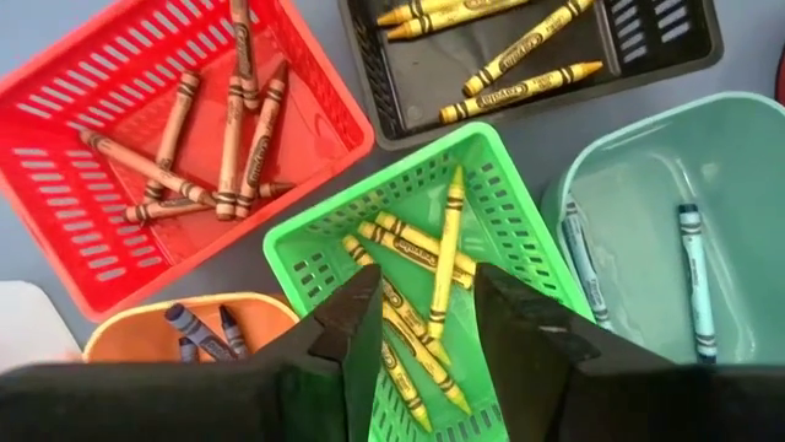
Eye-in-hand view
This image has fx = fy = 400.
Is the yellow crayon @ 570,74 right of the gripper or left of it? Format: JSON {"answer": "right"}
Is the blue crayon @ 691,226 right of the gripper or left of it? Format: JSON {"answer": "right"}
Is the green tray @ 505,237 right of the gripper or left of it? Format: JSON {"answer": "right"}
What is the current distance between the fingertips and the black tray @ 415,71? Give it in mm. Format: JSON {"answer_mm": 151}
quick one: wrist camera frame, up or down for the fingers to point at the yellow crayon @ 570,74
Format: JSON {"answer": "up"}
